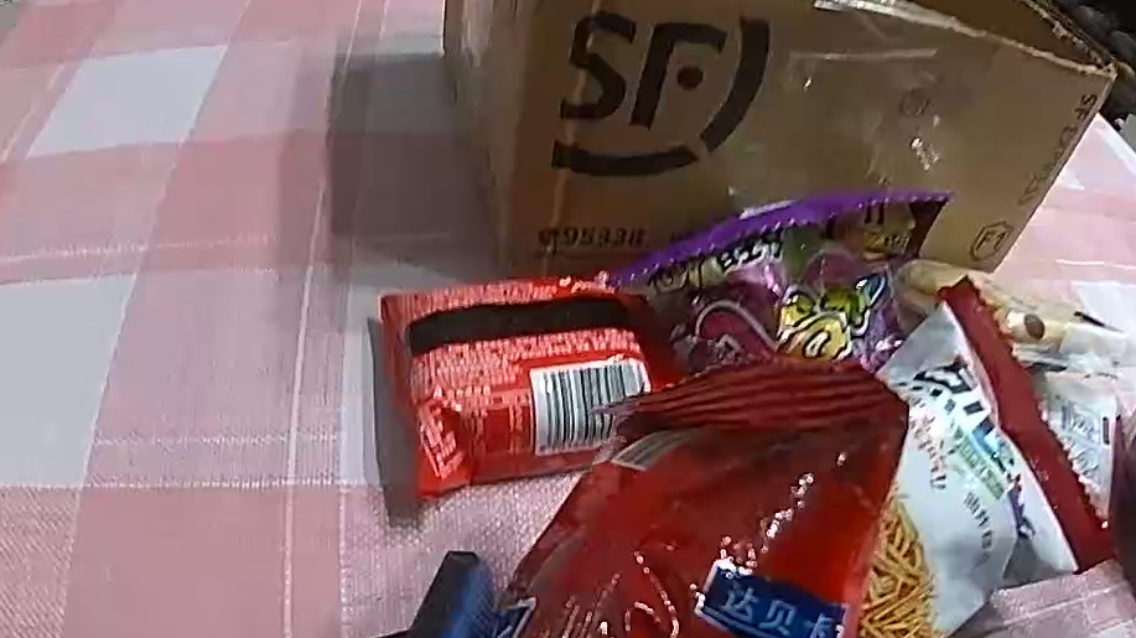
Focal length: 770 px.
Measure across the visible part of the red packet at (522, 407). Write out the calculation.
True span ≈ 5.4 cm
Endpoints: (503, 283), (534, 478)
Apparent span = √((534 − 503)² + (478 − 283)²) = 197 px
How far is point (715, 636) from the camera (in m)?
0.086
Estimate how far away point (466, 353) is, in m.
0.193
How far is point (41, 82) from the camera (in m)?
0.271
